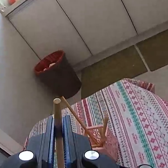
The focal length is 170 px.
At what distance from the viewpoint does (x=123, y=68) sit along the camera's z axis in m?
1.238

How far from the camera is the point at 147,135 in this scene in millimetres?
487

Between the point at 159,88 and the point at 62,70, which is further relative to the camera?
the point at 62,70

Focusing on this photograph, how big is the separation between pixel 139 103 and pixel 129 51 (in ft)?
2.732

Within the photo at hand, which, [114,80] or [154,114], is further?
[114,80]

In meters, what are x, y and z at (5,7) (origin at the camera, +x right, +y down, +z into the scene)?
(-0.598, -0.598, 1.152)

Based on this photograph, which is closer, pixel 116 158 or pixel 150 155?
pixel 150 155

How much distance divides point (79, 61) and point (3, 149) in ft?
3.246

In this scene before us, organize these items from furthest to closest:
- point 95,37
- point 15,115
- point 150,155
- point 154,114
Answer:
point 95,37 > point 15,115 > point 154,114 > point 150,155

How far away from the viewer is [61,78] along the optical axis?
1216 mm

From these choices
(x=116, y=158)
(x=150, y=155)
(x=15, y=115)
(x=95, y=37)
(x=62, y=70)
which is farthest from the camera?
(x=95, y=37)

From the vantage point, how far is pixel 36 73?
1.203 meters

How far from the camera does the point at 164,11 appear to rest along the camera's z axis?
115.2 cm

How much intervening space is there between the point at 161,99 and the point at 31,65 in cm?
99.5

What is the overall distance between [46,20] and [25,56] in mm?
316

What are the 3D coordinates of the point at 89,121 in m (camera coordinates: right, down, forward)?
(0.023, 0.142, 0.650)

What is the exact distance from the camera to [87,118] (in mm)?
664

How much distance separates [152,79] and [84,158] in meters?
1.018

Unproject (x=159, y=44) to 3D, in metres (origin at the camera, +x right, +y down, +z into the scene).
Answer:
(0.579, -0.291, 1.200)

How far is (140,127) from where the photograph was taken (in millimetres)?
521

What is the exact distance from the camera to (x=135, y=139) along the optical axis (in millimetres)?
497

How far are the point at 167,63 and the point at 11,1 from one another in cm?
122.2

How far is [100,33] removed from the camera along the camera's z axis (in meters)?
1.287
